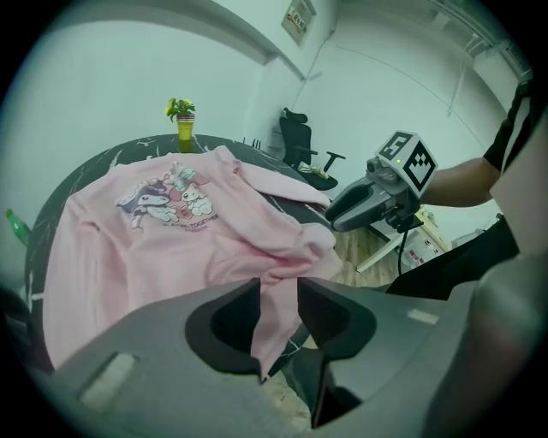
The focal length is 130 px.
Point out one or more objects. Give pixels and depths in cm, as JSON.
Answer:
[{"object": "small potted plant", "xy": [181, 120], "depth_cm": 34.5}]

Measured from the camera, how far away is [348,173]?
5.160 ft

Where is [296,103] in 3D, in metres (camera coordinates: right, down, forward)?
(0.262, -1.453, 1.344)

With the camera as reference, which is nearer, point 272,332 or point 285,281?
point 272,332

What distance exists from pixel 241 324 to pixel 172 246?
11.8 centimetres

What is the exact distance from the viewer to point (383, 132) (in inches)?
44.13

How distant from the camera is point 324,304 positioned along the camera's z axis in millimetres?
64

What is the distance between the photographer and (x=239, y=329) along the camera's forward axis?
6.4 centimetres

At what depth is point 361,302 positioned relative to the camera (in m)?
0.050

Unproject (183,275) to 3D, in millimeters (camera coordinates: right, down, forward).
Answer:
(-97, 64, 111)

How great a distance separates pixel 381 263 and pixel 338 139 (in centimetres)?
168.4

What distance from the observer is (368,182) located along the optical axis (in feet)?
0.649

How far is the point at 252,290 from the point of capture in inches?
3.26

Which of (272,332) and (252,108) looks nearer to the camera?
(272,332)

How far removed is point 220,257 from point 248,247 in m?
0.041

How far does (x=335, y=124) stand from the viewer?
1.329m

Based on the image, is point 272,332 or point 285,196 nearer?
point 272,332

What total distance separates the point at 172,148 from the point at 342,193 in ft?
1.728
